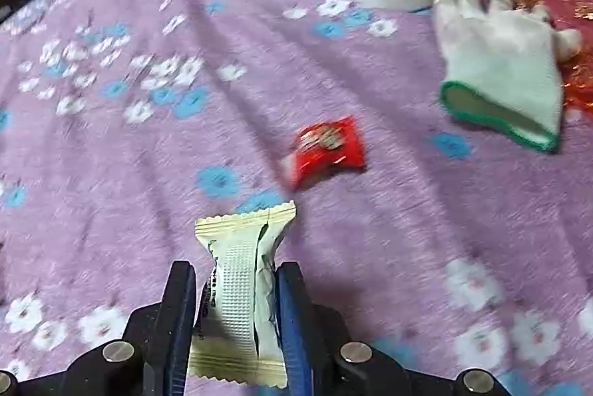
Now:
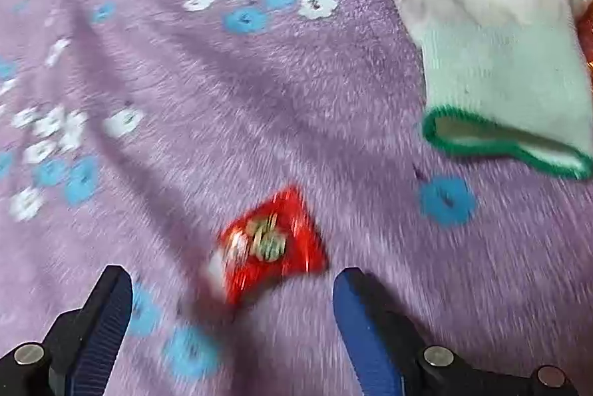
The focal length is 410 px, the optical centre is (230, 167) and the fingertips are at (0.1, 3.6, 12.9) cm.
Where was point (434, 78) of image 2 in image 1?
[451, 71]
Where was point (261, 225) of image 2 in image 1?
[328, 130]
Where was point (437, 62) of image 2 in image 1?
[455, 64]
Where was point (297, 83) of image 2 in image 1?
[360, 69]
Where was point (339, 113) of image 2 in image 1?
[386, 88]
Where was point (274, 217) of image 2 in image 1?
[337, 128]
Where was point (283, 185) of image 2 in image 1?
[344, 116]
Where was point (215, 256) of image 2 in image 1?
[289, 155]
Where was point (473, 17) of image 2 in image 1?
[486, 44]
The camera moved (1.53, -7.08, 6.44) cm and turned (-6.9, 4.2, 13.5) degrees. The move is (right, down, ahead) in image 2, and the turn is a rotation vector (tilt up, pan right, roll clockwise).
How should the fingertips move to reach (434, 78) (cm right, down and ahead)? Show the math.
In image 1: (451, 71)
Lens distortion: too large to triangulate
Depth: about 13.5 cm
Right of the camera: about 7.5 cm
Down from the camera: about -3.3 cm
Offset = (right, down, depth) - fingertips = (7.5, -3.3, 13.5) - (0.1, 3.6, 12.9) = (7.4, -6.9, 0.6) cm
Would the fingertips close on that exact spot? no
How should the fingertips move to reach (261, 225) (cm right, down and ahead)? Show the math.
In image 1: (328, 130)
Lens distortion: small
With the camera's turn undone = (328, 130) rotated by (6.9, -4.2, -13.5) degrees = (282, 62)
Shift in y = 62 - 225 = -163 px
Pixels from centre = 62 - 167 = -105 px
Depth = (focal length * move down - pixels from centre * move ahead) / shift = (410 * (-7.08) - (-105) * 6.44) / (-163) = (-2902.8 - (-676.2)) / (-163) = -2226.6 / (-163) = 13.7 cm
Right of the camera = (x - centre x) * depth / focal length = (261 - 230) * 13.7 / 410 = 1.0 cm
Down from the camera = (y - centre y) * depth / focal length = (225 - 167) * 13.7 / 410 = 1.9 cm
Offset = (right, down, depth) - fingertips = (1.0, 1.9, 13.7) - (0.1, 3.6, 12.9) = (0.9, -1.7, 0.8) cm
Would the fingertips close on that exact spot? maybe
